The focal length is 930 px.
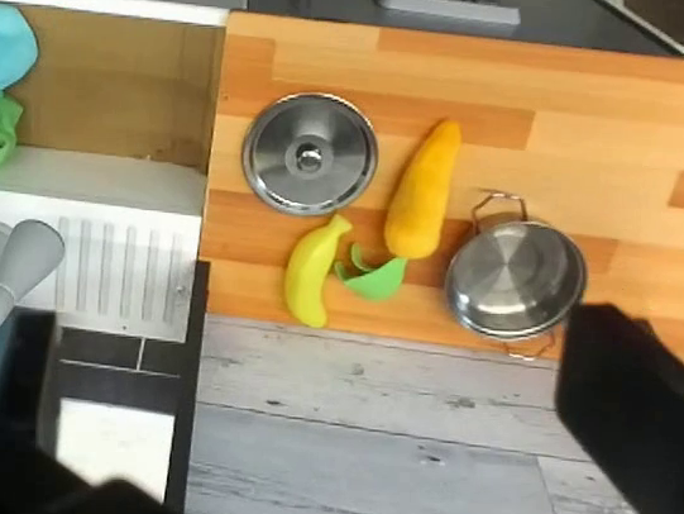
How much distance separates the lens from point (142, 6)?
662mm

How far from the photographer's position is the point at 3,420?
0.114 m

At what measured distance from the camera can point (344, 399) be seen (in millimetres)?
677

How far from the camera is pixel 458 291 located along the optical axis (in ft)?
2.324

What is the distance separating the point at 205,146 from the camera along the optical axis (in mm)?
796

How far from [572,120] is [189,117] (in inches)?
11.90

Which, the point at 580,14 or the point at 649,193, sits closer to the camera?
the point at 649,193

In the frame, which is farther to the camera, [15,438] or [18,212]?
[18,212]

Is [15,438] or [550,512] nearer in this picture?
[15,438]

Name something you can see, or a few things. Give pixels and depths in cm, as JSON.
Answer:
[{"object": "silver pot", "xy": [517, 276], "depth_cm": 71.9}, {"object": "yellow banana", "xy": [312, 270], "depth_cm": 71.9}]

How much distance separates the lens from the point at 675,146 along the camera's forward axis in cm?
70.9

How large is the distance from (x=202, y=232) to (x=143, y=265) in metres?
0.057

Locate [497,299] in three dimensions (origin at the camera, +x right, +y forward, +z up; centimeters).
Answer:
(11.1, 71.9, -3.1)

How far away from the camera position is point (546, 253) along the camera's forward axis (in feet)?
2.346

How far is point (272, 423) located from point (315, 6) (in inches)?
12.23

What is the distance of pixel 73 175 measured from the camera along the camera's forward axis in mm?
762

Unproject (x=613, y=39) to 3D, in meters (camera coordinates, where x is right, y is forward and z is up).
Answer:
(0.193, 0.727, 0.159)

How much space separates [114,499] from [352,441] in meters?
0.552
